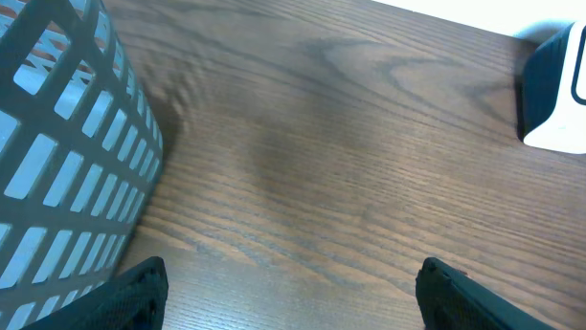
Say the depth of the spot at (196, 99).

34.3 cm

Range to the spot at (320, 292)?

29.7 cm

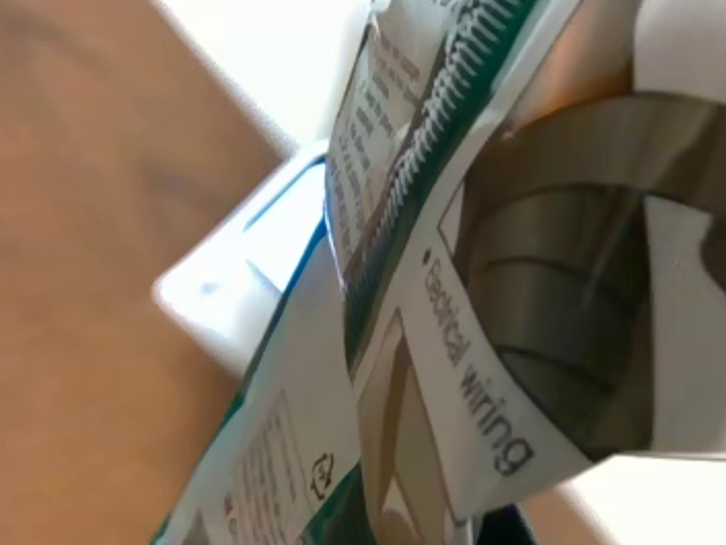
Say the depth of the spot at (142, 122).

43.4 cm

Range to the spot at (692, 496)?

51.1 cm

